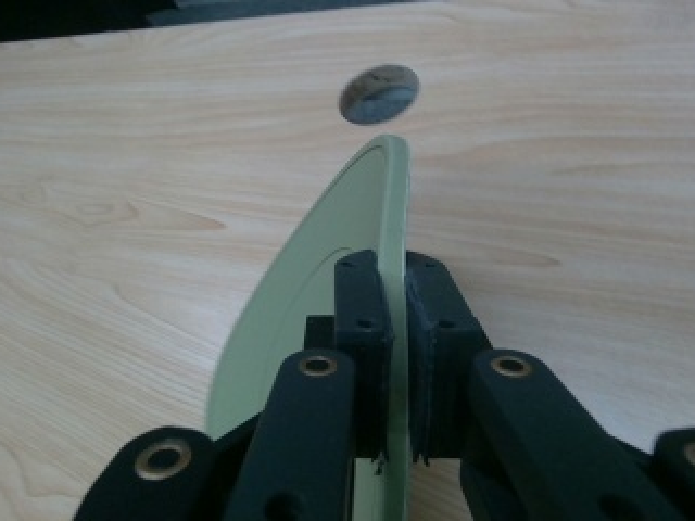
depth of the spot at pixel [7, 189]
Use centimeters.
roughly 36.7 centimeters
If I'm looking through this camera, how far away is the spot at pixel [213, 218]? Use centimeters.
roughly 27.7 centimeters
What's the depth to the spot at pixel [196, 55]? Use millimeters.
roughly 371 millimeters
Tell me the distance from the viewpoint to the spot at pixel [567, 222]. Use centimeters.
roughly 20.5 centimeters
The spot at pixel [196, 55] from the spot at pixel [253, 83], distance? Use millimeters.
roughly 78 millimeters
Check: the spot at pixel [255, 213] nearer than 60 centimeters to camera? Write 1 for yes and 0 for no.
1
